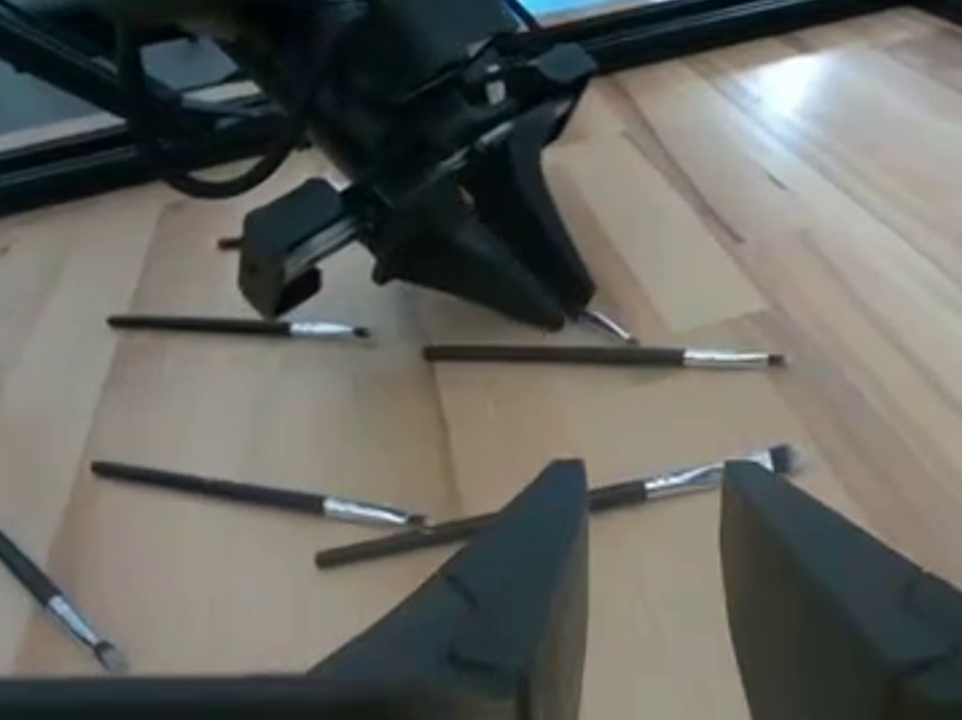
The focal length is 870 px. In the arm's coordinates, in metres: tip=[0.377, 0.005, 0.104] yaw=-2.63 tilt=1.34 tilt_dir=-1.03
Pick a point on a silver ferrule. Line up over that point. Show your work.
Silver ferrule: pixel (361, 514)
Going straight down, the gripper lands: below the image
Error right in the image: about -0.099 m
Error up in the image: about 0.124 m
Image right, in the arm's axes = (cos(yaw), sin(yaw)) = (cos(-2.63), sin(-2.63)) = (-0.872, -0.490)
Image up, in the arm's axes = (-sin(yaw), cos(yaw)) = (0.490, -0.872)
Move = error right * image right + error up * image up = -0.099 * (-0.872, -0.490) + 0.124 * (0.490, -0.872) = (0.147, -0.060) m
Goal = tip + move = (0.377, 0.005) + (0.147, -0.060) = (0.524, -0.055) m
Length of the move = sqrt(0.147^2 + (-0.060)^2) = 0.159 m
Lined up before the move (within 0.02 m)? 0.159 >= 0.02, so no
